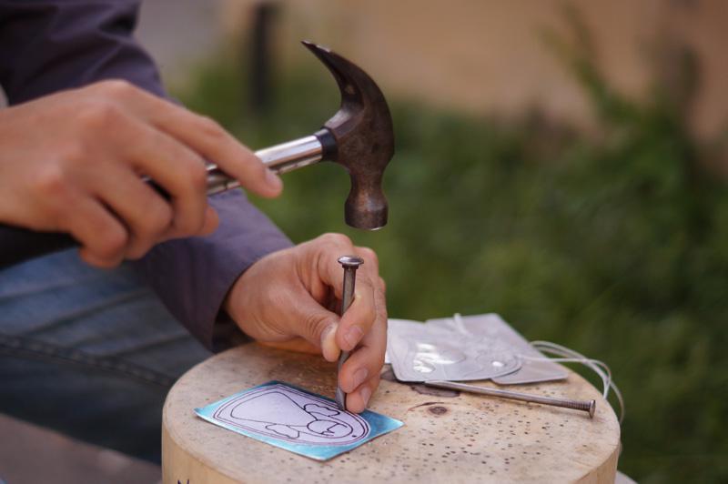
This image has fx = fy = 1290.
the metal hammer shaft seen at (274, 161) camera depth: 67.2 cm
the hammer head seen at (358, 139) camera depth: 72.9 cm
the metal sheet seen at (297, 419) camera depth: 69.8 cm
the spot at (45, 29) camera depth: 93.1 cm
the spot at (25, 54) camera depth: 93.8 cm
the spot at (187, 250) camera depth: 83.4 cm
